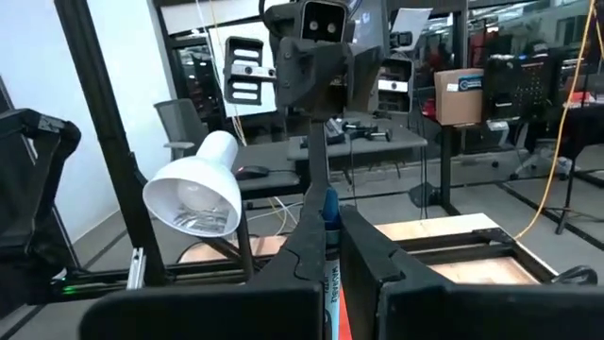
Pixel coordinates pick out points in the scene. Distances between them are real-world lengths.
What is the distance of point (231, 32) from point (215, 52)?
0.882 ft

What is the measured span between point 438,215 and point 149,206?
2442 millimetres

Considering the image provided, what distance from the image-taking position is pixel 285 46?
0.256 m

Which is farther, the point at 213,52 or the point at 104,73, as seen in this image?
the point at 213,52

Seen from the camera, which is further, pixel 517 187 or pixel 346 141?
pixel 517 187

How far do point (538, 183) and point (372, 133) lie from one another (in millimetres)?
2567

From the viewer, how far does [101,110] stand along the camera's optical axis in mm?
522

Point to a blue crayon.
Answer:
(328,247)

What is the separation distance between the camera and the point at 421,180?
3159mm

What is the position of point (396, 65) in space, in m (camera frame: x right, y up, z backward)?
(0.090, 0.105, -0.309)

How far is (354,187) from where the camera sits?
317.6cm

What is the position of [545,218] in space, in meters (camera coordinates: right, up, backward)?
(1.765, -0.363, -2.246)

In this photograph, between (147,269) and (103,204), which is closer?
(147,269)

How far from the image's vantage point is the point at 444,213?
8.190 feet

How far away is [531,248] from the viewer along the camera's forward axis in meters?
1.938

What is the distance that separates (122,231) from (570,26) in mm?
5004

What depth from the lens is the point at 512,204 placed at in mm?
2491

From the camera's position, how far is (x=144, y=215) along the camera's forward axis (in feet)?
1.918
